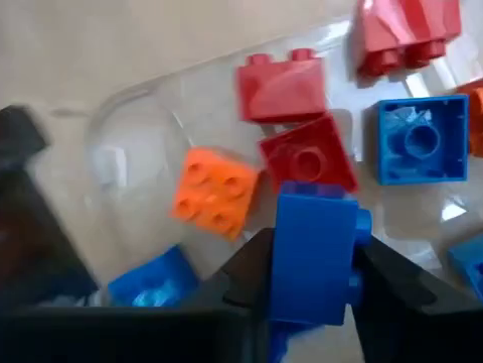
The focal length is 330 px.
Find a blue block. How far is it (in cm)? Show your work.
Location: (423, 124)
Endpoints: (380, 140), (467, 139)
Apparent span = sqrt((467 - 380)^2 + (140 - 139)^2) = 87 px
Real span ≈ 3.1 cm
Depth = focal length * real span / apparent span = 330 * 3.1 / 87 = 11.8 cm
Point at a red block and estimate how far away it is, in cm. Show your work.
Location: (304, 155)
Endpoints: (271, 178), (343, 151)
Apparent span = sqrt((343 - 271)^2 + (178 - 151)^2) = 77 px
Real span ≈ 3.0 cm
Depth = focal length * real span / apparent span = 330 * 3.0 / 77 = 12.9 cm
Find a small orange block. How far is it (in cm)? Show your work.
Location: (212, 198)
Endpoints: (181, 178), (249, 206)
Apparent span = sqrt((249 - 181)^2 + (206 - 178)^2) = 74 px
Real span ≈ 3.1 cm
Depth = focal length * real span / apparent span = 330 * 3.1 / 74 = 13.8 cm
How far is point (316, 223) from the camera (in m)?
0.079
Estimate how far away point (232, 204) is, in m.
0.137
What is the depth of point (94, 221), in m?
0.172
